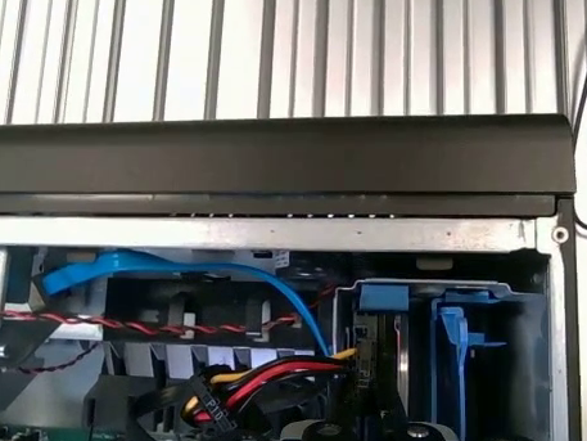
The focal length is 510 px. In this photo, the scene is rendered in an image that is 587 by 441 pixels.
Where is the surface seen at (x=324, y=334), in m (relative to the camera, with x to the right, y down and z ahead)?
(0.014, 0.050, 0.218)

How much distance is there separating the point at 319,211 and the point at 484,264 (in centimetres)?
5.8

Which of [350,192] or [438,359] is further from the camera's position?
[438,359]

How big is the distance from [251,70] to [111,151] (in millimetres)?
223

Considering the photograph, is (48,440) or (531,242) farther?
(48,440)

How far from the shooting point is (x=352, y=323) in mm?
179

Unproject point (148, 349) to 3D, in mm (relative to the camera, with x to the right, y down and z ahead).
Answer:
(-69, 62, 242)

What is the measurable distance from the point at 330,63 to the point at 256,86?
0.057m

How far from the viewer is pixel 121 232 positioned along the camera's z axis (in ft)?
0.583

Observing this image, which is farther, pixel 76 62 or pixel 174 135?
pixel 76 62

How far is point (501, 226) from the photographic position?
6.07 inches

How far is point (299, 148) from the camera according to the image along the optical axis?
17.0 cm

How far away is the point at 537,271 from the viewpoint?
0.162 m

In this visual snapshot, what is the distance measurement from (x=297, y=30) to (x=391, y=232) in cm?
27.1

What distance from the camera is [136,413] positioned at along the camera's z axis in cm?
23.8

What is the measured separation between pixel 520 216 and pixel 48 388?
0.325 metres

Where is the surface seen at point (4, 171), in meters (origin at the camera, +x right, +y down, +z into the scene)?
(-0.105, -0.017, 0.190)

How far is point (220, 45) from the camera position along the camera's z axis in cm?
39.6

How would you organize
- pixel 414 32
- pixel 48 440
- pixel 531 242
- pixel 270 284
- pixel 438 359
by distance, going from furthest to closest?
1. pixel 414 32
2. pixel 48 440
3. pixel 270 284
4. pixel 438 359
5. pixel 531 242

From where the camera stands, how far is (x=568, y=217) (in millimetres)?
151

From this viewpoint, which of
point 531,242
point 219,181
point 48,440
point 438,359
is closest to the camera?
point 531,242

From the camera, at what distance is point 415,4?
0.375 meters

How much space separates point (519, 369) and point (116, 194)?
0.549ft
